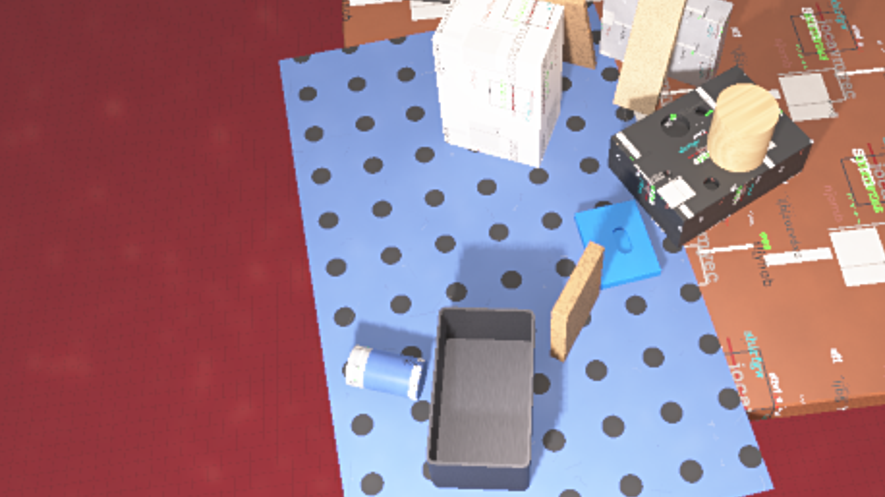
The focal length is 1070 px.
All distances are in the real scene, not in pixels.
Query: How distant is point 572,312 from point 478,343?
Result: Approximately 110mm
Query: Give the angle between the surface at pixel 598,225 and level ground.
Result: Approximately 0 degrees
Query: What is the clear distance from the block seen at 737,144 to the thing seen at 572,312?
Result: Approximately 86mm
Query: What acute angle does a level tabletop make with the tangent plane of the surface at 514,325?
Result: Approximately 90 degrees
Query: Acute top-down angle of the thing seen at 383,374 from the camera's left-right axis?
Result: Approximately 15 degrees
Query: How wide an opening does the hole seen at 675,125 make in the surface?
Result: Approximately 27mm
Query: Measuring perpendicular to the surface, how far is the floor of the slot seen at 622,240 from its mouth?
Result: Approximately 5mm
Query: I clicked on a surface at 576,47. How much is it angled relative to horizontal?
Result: Approximately 69 degrees
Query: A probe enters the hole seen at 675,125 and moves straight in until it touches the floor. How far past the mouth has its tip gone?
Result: Approximately 10mm
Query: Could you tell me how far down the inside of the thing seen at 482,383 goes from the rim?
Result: Approximately 58mm
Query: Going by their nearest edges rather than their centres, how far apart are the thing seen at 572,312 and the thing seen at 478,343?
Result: Approximately 13mm
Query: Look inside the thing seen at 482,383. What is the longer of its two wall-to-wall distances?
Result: Approximately 125mm
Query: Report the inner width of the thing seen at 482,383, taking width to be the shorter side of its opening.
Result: Approximately 74mm
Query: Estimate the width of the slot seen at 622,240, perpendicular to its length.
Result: Approximately 13mm
